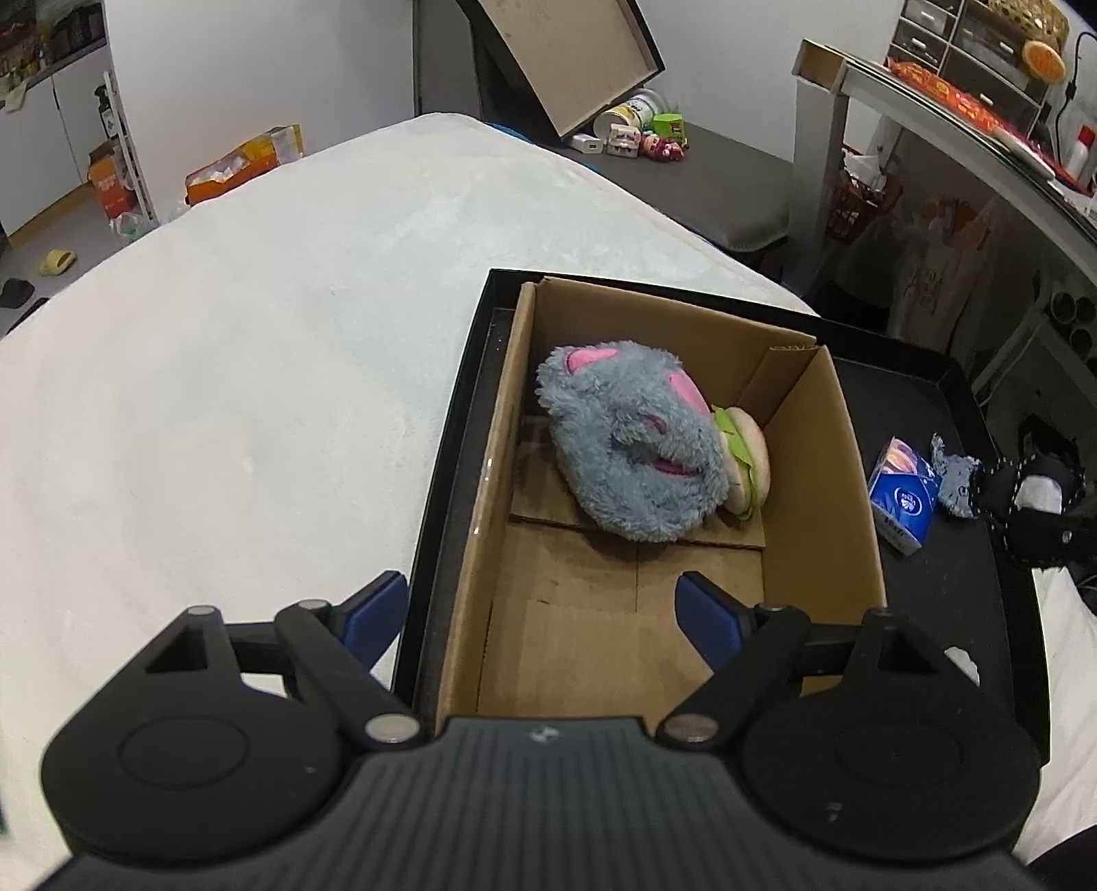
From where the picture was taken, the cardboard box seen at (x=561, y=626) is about 22 cm away.
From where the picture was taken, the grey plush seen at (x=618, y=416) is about 21 cm away.
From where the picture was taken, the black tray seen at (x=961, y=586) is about 26 cm away.
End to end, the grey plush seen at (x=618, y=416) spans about 9 cm.
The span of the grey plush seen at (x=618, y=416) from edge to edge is 6 cm.
